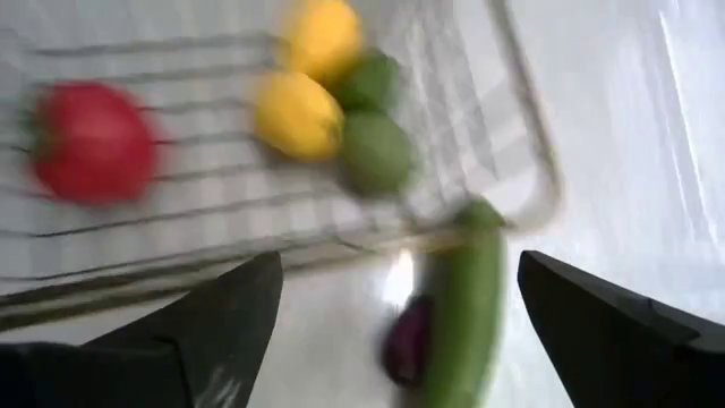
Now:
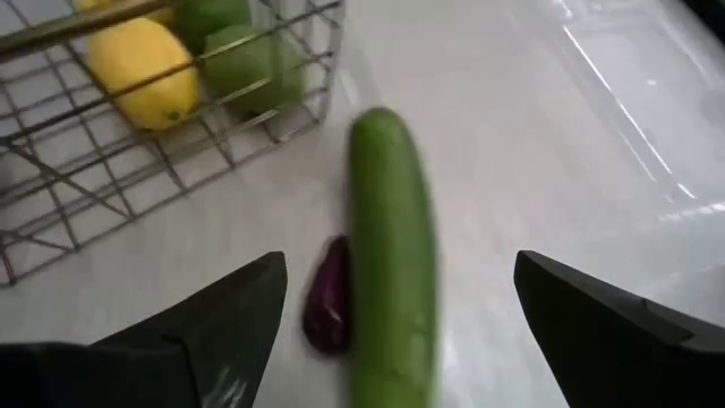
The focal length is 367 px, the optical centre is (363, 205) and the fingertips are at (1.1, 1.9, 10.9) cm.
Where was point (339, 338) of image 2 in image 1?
[408, 374]
